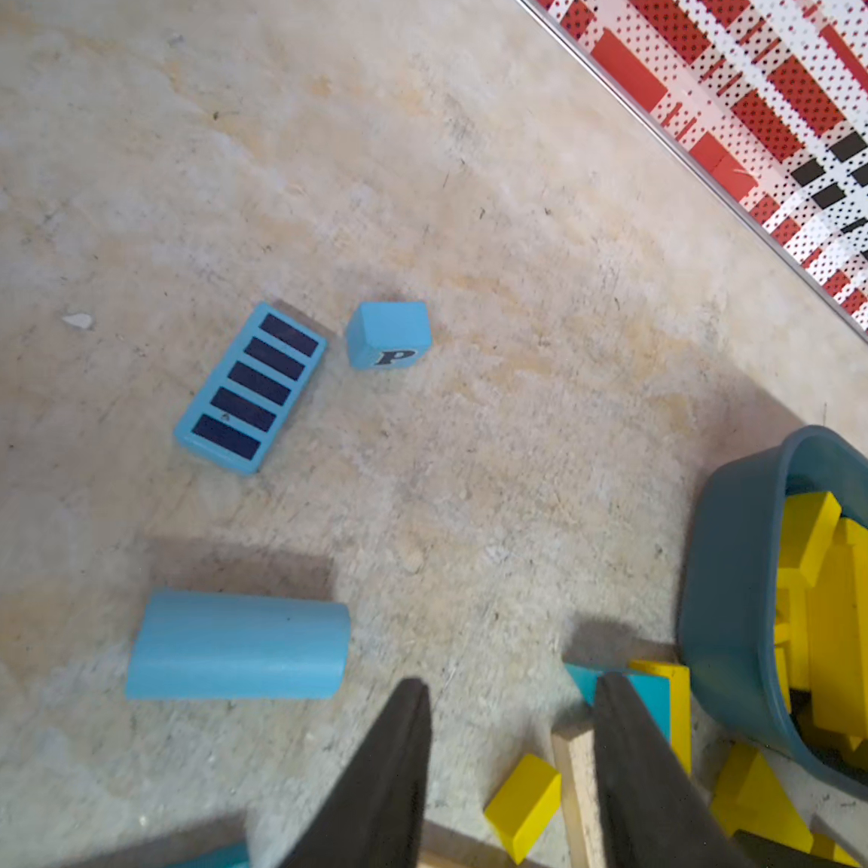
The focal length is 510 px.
Question: To place the small yellow block at (522, 804) at the blue cylinder, which direction across the image would it travel, left or right?
Answer: left

Question: Where the blue cylinder is the reference, is the blue cube at (390, 333) right or left of it in the photo?
Answer: right

Question: Should the blue cylinder go down or up in the frame in order to reach the blue cube at (390, 333)?
Answer: up

Question: Picture-wise, does getting the small yellow block at (522, 804) to the blue cylinder require moving it down or up?
Answer: up

